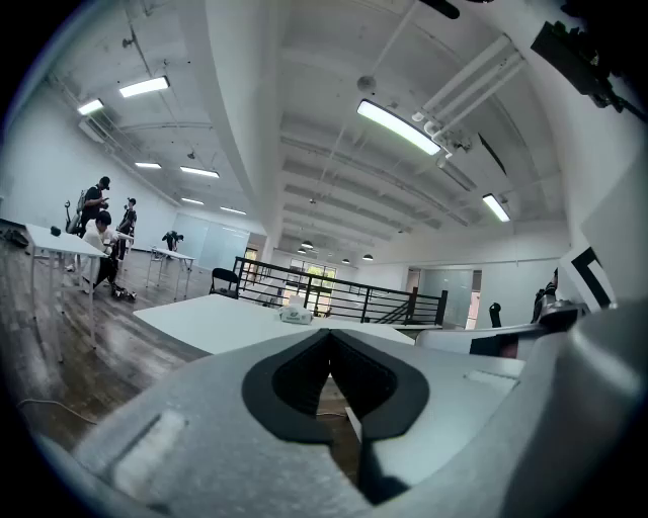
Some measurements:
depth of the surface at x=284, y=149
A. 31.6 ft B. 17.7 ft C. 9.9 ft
C. 9.9 ft
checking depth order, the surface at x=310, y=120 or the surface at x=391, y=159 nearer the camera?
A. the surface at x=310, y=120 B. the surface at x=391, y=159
A. the surface at x=310, y=120
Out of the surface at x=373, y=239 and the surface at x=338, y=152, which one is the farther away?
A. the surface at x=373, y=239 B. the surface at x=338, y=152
A. the surface at x=373, y=239
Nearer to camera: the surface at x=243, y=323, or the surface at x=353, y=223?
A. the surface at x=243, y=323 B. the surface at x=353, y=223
A. the surface at x=243, y=323
